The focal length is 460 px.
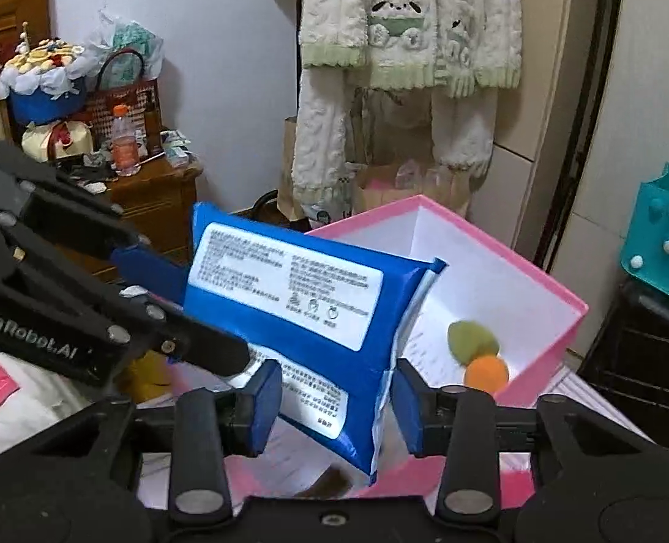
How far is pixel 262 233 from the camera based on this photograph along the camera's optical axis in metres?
0.186

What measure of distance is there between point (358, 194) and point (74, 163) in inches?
28.40

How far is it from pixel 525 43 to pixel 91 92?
1.121m

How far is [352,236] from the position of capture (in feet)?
1.339

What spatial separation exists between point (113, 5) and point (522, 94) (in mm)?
1131

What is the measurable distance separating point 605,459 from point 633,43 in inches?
38.74

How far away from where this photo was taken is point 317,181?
3.305 ft

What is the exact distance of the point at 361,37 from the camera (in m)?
0.763

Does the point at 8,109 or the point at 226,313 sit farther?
the point at 8,109

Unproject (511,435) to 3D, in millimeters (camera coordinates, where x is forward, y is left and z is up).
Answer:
(95, -41, -38)

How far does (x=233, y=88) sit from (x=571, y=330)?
131.2 cm

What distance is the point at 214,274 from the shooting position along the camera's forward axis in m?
0.193

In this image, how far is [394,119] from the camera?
1.354m

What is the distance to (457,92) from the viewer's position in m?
0.968

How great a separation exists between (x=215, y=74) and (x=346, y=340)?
4.404ft

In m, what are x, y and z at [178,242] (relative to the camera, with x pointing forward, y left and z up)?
(1.116, 0.397, 0.073)

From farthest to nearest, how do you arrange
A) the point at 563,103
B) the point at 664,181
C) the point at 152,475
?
1. the point at 563,103
2. the point at 664,181
3. the point at 152,475

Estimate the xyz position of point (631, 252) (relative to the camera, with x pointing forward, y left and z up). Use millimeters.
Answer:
(729, -560, 34)

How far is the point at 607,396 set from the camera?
2.677 ft

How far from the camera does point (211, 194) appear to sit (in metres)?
1.527

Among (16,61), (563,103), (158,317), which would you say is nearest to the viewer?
(158,317)

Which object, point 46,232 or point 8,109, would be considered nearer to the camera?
point 46,232
